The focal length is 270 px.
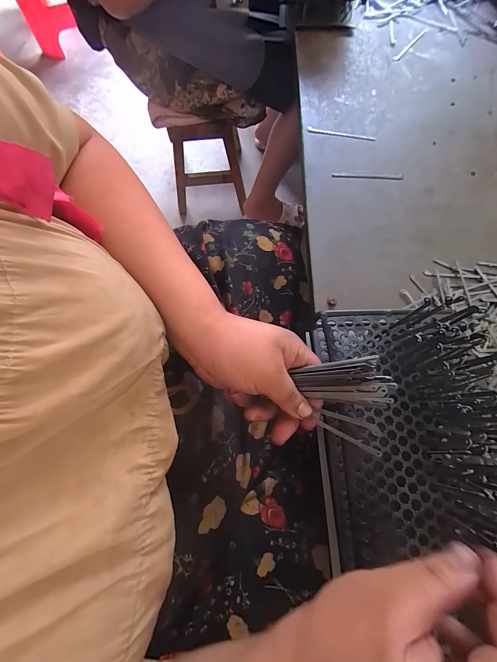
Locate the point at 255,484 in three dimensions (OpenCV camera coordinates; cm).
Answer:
(0.9, 21.7, 38.3)

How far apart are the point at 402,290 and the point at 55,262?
38.7cm

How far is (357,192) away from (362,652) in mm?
487

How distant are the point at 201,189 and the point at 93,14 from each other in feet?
1.574

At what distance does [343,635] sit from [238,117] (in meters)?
0.884

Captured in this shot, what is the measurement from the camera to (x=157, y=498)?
7.64 inches

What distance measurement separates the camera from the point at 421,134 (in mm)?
454

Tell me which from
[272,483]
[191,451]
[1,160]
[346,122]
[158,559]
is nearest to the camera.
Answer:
[1,160]

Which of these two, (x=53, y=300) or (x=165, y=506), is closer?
(x=53, y=300)

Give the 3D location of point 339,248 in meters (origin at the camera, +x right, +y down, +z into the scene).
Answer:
(0.135, -0.123, 0.405)

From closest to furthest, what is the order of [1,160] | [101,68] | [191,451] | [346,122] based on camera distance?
1. [1,160]
2. [191,451]
3. [346,122]
4. [101,68]

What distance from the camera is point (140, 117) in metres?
1.133

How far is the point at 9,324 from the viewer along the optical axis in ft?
0.406

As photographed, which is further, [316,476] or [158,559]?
[316,476]

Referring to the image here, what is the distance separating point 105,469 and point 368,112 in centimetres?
62.7

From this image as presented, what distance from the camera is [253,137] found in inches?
41.35

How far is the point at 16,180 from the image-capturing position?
0.477 feet

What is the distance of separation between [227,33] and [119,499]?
0.813 metres

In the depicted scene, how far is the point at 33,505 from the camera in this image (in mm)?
139

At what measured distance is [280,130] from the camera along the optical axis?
74.8 cm

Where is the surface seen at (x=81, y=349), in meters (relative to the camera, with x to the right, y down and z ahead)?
(-0.088, 0.010, 0.143)

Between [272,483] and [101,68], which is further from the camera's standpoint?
[101,68]

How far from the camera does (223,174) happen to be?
88.5 centimetres
